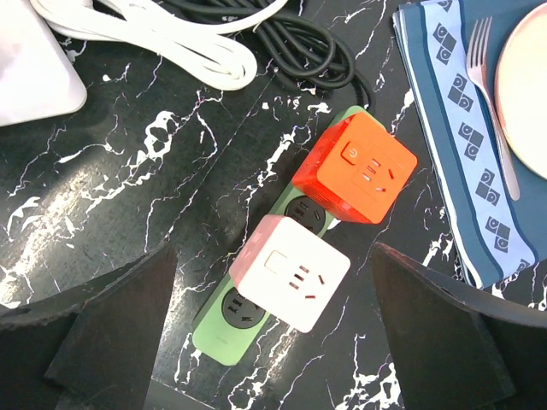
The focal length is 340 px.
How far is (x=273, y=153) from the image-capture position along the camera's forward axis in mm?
310

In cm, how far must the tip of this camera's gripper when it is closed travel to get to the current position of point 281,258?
7.0

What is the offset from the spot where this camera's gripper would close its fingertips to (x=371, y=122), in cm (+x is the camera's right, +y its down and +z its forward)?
(6.8, -7.9, 8.3)

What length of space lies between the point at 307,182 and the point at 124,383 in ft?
0.585

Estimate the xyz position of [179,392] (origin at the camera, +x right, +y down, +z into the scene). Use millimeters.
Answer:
(-86, 162, 292)

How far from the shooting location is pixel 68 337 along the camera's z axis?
0.239 ft

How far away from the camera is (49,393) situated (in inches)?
2.69

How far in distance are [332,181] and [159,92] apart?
0.172m

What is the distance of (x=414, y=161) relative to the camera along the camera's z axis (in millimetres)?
241

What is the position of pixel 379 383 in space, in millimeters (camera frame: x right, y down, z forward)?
(103, 176, 333)

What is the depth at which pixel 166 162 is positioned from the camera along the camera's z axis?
0.946ft

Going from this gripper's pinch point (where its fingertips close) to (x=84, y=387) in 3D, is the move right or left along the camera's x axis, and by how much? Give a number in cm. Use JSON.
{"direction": "left", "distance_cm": 4.4}

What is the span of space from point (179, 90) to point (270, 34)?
92 mm

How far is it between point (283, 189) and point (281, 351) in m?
0.151

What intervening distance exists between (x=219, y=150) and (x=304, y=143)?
0.080m

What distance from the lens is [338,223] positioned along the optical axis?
32.4cm

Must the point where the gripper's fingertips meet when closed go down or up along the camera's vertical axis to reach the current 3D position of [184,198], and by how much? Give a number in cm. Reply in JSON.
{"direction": "up", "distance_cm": 2.8}

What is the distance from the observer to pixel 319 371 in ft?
1.047

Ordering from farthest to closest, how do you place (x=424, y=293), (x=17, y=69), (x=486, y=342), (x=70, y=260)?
(x=70, y=260), (x=17, y=69), (x=424, y=293), (x=486, y=342)

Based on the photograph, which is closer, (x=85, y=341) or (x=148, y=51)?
(x=85, y=341)

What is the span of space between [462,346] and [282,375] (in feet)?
0.881

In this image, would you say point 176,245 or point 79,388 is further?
point 176,245

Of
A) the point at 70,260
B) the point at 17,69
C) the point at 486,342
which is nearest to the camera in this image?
the point at 486,342

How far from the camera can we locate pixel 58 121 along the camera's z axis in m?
0.269

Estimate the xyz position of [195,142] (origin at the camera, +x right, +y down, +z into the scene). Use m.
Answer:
(-0.072, -0.058, 0.294)

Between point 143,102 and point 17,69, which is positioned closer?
point 17,69

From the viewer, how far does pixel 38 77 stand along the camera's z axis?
0.223 m
